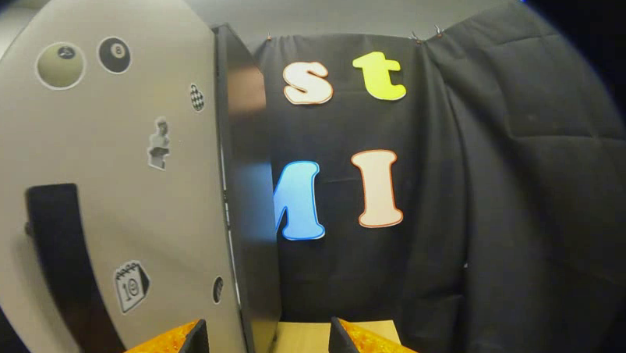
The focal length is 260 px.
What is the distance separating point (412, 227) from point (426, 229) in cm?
5.9

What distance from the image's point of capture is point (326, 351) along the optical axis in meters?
0.584

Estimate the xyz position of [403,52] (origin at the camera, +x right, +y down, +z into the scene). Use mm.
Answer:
(453, -683, 1004)

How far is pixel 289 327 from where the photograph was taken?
73.8 centimetres

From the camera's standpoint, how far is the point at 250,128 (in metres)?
0.505

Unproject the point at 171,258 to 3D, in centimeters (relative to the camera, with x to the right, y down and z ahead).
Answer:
(-14.0, 8.9, 20.4)

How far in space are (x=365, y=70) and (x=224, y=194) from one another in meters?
0.913

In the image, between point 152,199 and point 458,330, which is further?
point 458,330

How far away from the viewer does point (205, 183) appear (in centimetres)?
31.0

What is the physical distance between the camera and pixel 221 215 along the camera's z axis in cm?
35.1

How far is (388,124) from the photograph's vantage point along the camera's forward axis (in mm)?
938

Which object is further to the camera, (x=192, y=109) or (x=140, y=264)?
(x=192, y=109)

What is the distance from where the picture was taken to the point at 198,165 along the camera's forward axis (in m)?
0.295

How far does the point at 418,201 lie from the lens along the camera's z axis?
2.907 ft

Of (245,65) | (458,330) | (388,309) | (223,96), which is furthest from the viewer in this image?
(388,309)

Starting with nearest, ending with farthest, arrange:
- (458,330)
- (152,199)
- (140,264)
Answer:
(140,264) → (152,199) → (458,330)

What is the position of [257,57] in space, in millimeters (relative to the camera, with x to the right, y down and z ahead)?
(-207, -600, 958)

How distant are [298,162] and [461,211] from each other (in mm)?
640

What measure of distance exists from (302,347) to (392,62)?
51.80 inches

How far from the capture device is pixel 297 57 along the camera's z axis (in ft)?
3.207

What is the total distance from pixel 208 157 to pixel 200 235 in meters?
0.126

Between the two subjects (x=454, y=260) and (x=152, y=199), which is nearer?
(x=152, y=199)

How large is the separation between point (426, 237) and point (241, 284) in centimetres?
73.5
